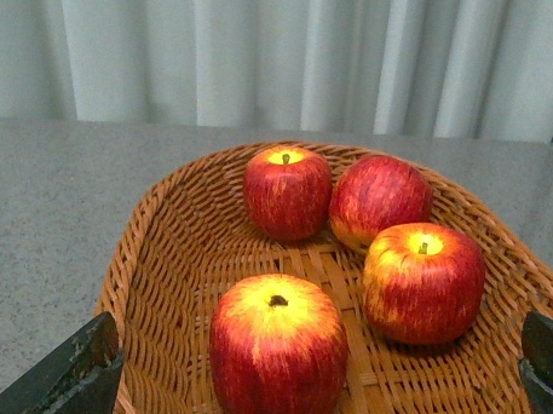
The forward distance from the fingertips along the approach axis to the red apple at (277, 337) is 7.9 centimetres.
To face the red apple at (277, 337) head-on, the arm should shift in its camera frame down.
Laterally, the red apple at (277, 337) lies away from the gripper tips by 0.5 centimetres to the left.
